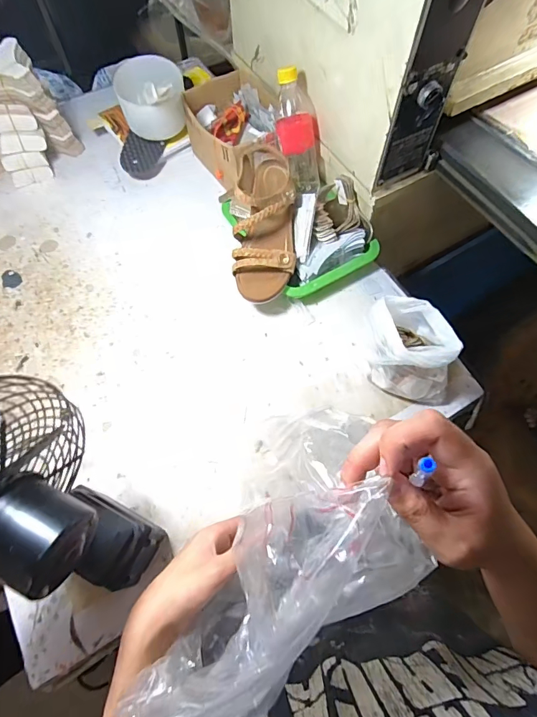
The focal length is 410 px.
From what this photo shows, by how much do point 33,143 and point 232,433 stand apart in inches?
26.28

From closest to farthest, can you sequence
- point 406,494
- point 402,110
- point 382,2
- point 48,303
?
point 406,494 → point 382,2 → point 402,110 → point 48,303

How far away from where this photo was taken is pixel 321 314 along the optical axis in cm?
69.4

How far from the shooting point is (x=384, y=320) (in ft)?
1.817

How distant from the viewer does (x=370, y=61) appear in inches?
21.13

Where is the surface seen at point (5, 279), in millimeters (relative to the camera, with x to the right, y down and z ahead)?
(-469, -141, 735)

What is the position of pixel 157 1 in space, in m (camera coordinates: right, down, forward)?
(-0.419, -1.343, 1.550)

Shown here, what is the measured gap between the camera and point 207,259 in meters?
0.741

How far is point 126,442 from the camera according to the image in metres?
0.609

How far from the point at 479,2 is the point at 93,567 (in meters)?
0.744

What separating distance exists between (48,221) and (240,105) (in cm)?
42.4

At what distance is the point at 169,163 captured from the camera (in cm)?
85.7

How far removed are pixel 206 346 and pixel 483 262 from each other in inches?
47.03

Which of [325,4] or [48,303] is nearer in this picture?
[325,4]

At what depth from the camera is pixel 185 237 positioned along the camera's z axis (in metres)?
0.767

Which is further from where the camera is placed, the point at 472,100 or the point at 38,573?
the point at 472,100

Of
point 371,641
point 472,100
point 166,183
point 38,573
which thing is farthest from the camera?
point 166,183

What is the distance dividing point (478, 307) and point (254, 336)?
117.1 centimetres

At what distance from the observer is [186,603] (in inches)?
14.09

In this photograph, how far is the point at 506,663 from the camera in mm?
305

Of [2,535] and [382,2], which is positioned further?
[382,2]

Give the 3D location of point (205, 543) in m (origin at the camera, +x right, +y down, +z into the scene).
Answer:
(-0.062, 0.181, 0.404)

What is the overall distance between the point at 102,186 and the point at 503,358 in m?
1.423
